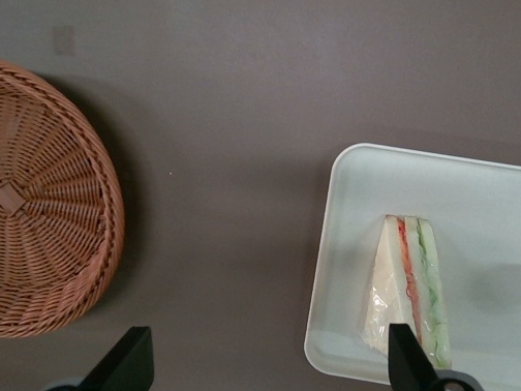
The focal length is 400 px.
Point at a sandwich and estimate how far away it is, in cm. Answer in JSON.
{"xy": [407, 281], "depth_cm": 37.1}
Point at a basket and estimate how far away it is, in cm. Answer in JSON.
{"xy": [27, 198], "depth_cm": 43.9}
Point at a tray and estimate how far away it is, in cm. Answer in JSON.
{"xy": [481, 209], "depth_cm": 41.1}
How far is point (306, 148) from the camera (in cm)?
41.7
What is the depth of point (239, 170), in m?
0.428
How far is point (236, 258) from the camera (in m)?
0.447
